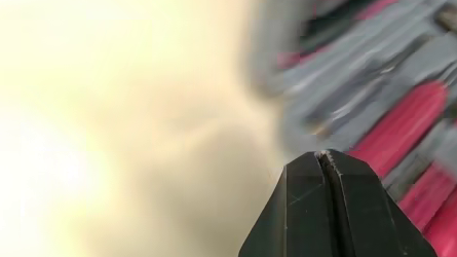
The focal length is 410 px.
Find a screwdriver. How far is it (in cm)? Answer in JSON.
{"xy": [384, 145], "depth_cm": 19.5}
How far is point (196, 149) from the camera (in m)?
0.181
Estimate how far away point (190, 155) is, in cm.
17.9
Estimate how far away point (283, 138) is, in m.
0.187
